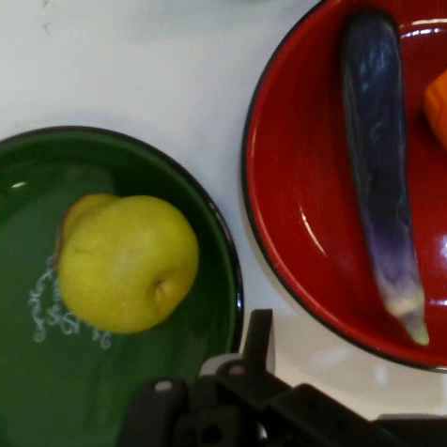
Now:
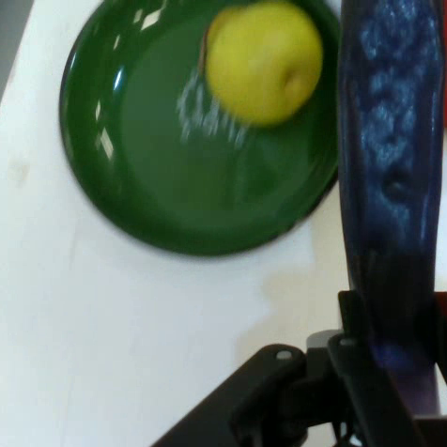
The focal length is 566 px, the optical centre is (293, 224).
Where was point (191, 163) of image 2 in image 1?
[46, 370]
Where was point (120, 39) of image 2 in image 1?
out of view
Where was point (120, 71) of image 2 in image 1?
out of view
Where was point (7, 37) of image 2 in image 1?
out of view
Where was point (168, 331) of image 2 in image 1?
out of view
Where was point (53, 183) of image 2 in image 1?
out of view
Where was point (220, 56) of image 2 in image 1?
[70, 270]
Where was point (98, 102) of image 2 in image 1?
out of view
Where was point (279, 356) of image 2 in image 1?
on the gripper
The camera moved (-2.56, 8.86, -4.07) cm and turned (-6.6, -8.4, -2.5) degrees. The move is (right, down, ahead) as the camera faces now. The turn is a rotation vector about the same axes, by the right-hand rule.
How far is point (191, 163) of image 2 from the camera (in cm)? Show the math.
Match in image 1: (46, 370)
Lens distortion: small
With the camera's turn undone = (46, 370) rotated by (6.6, 8.4, 2.5) degrees = (139, 288)
Disparity in y = 288 - 163 = 125 px
Pixels from centre = 288 - 224 = 64 px
Depth = (focal length * move down - pixels from centre * move ahead) / disparity = (566 * 8.86 - 64 * (-4.07)) / 125 = (5014.76 - (-260.48)) / 125 = 5275.24 / 125 = 42.2 cm
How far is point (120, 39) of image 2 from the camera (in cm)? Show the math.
Match in image 1: out of view, so can't triangulate
Depth ~ 42.9 cm
